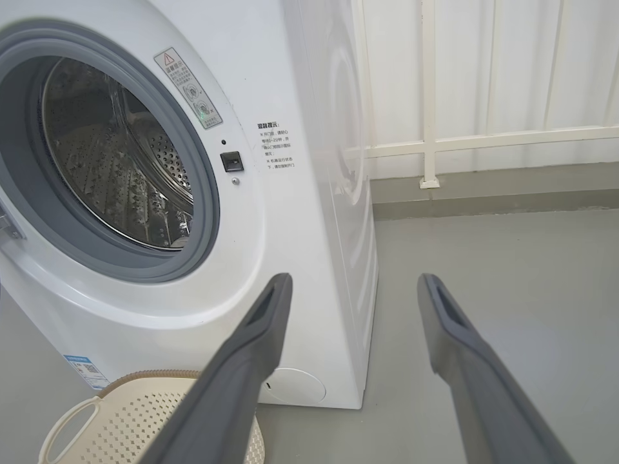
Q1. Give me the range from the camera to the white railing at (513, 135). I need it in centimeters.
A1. 87.9 cm

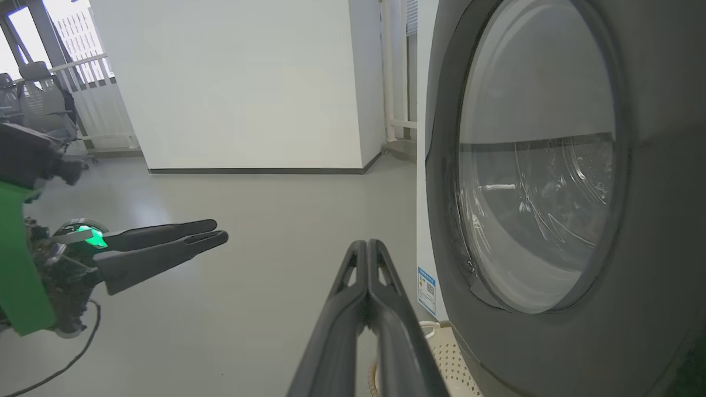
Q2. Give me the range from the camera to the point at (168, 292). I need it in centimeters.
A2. 83.4 cm

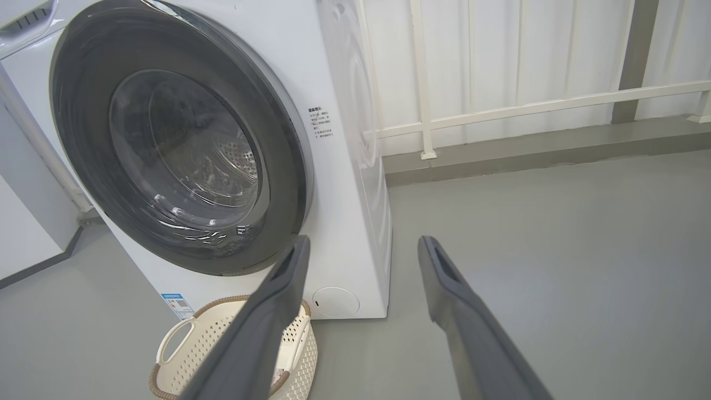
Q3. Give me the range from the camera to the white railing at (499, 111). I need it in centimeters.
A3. 103.4 cm

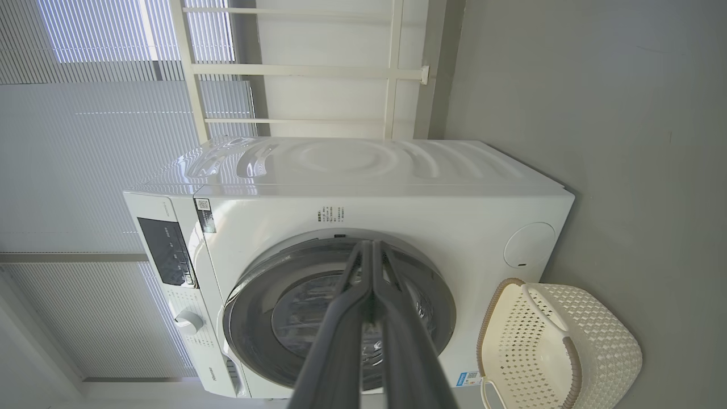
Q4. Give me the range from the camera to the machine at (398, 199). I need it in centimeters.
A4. 45.3 cm

